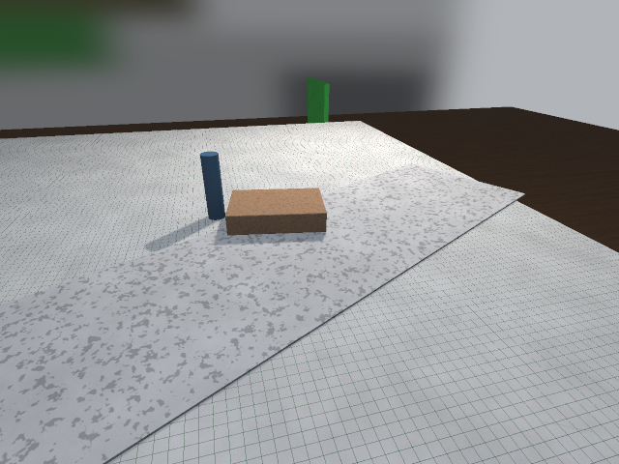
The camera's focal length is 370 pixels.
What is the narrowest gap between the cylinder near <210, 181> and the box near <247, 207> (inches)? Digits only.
0.4
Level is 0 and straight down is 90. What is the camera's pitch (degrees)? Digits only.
28
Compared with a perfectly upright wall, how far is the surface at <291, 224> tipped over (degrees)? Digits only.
0
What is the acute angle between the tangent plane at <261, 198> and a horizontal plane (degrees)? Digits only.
0
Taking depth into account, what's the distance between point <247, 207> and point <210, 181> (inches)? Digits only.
2.3
